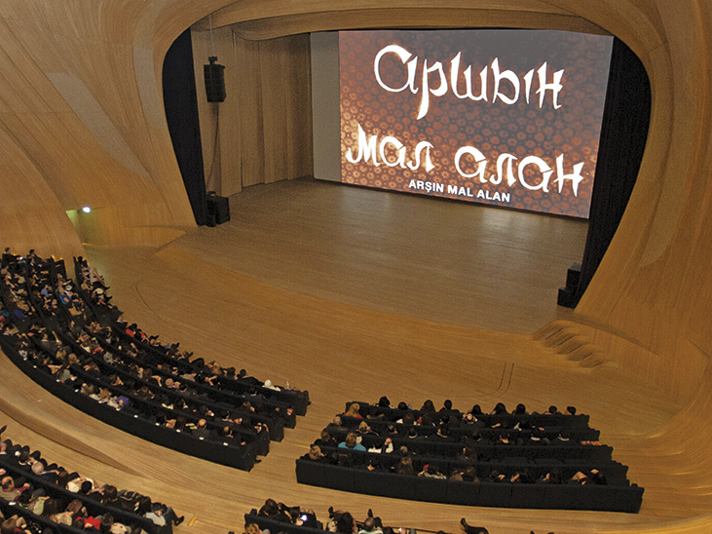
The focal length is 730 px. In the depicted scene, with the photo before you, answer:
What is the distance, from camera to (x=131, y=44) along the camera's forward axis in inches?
595

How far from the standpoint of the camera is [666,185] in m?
10.6

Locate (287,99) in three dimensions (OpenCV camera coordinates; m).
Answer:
(-1.96, -4.64, 20.22)

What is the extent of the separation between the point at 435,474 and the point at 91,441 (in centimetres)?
367

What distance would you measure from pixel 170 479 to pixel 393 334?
519cm

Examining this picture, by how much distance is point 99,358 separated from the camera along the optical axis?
9.38 metres

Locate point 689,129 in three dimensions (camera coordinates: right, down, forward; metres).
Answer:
(4.07, -1.73, 10.06)

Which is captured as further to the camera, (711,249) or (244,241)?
(244,241)

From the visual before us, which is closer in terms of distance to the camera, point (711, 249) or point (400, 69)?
point (711, 249)

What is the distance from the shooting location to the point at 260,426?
8.42 metres

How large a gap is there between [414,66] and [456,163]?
8.16 feet

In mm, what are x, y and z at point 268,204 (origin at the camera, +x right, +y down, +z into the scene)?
(-2327, -1624, 18736)

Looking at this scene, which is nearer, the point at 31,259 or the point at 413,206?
the point at 31,259

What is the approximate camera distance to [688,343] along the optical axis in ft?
31.8

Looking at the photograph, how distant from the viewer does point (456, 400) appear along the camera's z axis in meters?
10.2

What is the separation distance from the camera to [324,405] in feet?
32.1

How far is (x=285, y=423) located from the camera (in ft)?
29.3

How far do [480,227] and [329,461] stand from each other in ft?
32.5

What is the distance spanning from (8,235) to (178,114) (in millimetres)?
5042

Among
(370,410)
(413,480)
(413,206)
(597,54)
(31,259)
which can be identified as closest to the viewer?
(413,480)

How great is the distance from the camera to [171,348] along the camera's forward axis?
10.6 metres

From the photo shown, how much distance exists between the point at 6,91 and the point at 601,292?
1125cm

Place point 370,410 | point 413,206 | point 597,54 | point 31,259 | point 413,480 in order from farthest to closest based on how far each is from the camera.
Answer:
point 413,206 > point 597,54 > point 31,259 > point 370,410 > point 413,480
